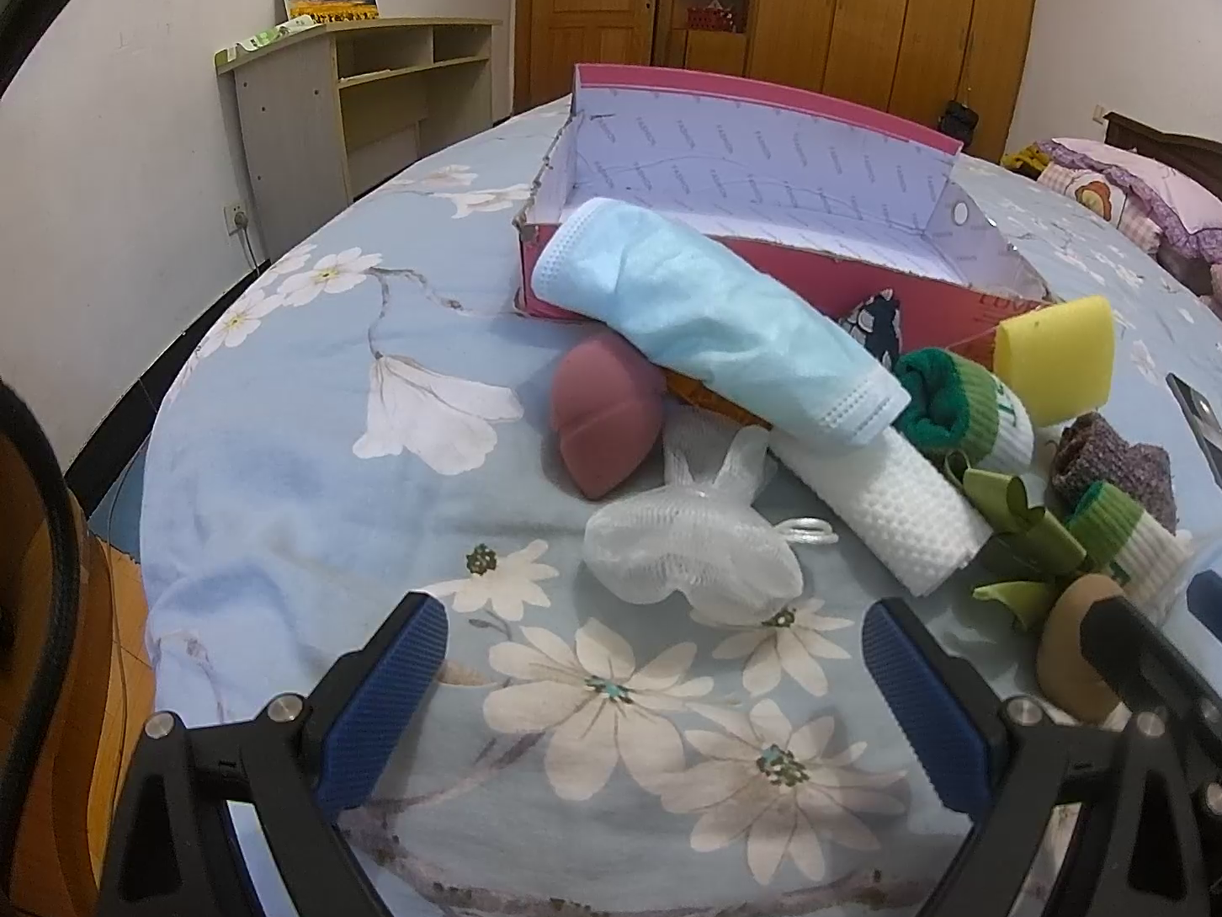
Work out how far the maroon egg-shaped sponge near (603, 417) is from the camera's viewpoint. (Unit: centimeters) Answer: 16 centimeters
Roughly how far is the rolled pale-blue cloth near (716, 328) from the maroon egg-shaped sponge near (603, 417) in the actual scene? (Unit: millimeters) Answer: 43 millimeters
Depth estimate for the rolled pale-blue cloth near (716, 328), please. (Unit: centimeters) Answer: 15 centimeters
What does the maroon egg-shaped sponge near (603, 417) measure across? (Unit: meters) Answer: 0.04 meters
